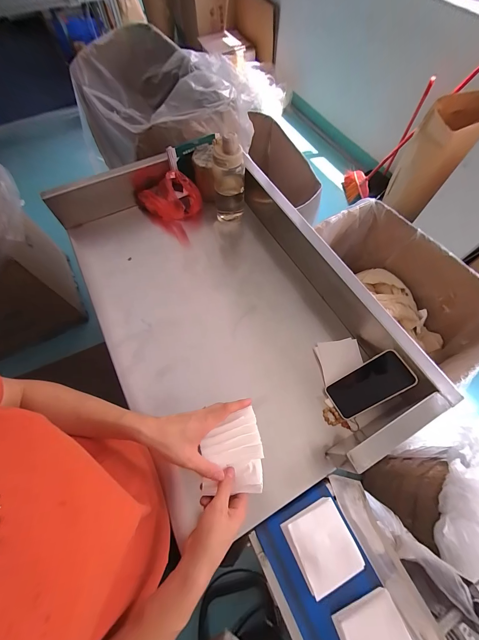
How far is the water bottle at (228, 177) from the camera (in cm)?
65.0
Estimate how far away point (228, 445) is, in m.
0.398
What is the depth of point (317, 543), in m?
0.393
